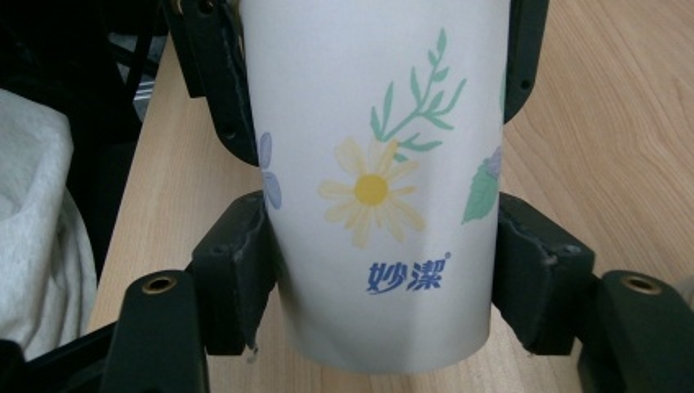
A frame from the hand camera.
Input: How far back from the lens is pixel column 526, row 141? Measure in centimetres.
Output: About 20.8 cm.
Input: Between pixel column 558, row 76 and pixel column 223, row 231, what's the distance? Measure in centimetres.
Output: About 24.6 cm.
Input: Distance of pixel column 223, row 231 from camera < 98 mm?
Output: Yes.
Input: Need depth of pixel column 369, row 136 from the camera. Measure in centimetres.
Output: About 6.1 cm.
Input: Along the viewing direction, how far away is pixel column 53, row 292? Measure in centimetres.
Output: About 18.9 cm.
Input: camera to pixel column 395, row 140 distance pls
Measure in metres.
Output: About 0.061 m.
